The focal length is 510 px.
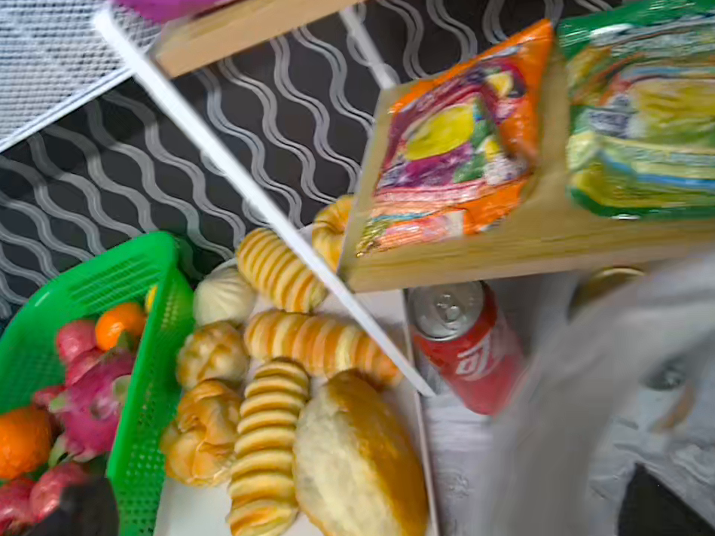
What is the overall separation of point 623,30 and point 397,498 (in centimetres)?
33.0

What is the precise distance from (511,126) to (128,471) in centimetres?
41.5

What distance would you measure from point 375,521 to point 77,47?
35.8 centimetres

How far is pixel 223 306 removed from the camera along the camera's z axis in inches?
23.35

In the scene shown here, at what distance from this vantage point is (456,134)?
0.29 m

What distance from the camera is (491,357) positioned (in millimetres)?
350

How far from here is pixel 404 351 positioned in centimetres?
47.8

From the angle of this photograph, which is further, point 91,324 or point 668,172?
point 91,324

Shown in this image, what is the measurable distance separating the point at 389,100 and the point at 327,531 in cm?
32.1

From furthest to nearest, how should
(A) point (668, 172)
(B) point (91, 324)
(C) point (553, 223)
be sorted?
(B) point (91, 324), (C) point (553, 223), (A) point (668, 172)

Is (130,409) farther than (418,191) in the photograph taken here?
Yes

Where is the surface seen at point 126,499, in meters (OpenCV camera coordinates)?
(-0.195, 0.182, 0.458)

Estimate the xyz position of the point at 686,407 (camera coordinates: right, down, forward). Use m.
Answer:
(0.219, 0.085, 0.339)

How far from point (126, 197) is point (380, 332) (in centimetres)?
38.5

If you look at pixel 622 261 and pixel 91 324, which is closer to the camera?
pixel 622 261

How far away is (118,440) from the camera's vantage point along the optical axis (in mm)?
458

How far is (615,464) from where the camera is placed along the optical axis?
35.4cm

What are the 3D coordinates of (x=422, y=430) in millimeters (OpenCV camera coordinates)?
(53, 121, 423)

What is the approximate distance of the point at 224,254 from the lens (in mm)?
669

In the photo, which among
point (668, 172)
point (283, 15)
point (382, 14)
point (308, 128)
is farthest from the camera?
point (308, 128)

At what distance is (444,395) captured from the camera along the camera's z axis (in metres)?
0.44

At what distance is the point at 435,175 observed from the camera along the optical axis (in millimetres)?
296

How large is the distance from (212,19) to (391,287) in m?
0.18
